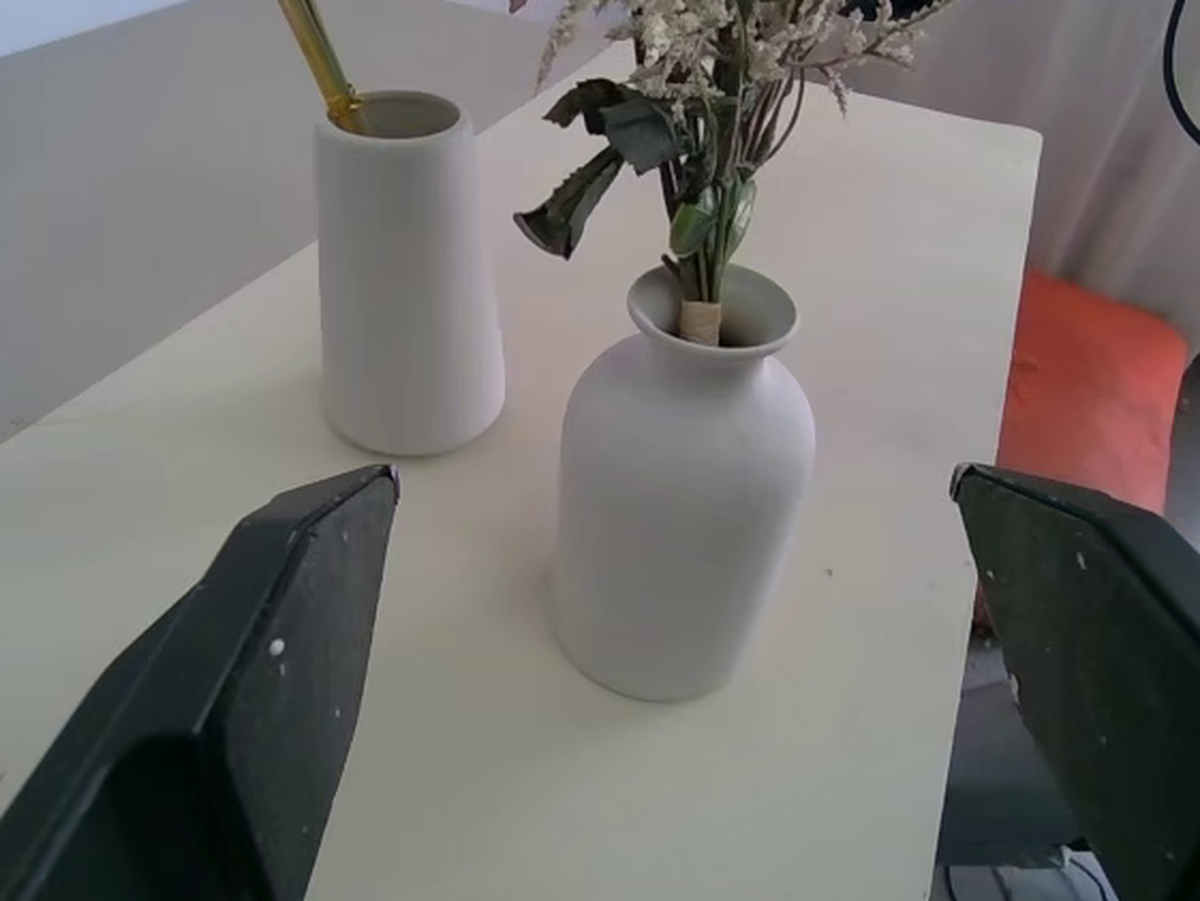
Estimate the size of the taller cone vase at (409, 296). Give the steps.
Real span ≈ 14.6 cm
Edge pixels: (404, 90), (414, 454)
Apparent span = sqrt((414 - 404)^2 + (454 - 90)^2) = 364 px
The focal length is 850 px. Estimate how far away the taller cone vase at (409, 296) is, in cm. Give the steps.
Distance from the camera = focal length * real span / apparent span = 850 * 14.6 / 364 = 34.1 cm
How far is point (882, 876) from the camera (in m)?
0.252
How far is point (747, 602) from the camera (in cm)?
26.0
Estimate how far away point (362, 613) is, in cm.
9.1
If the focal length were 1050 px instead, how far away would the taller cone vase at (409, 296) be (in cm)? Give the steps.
Distance from the camera = focal length * real span / apparent span = 1050 * 14.6 / 364 = 42.1 cm
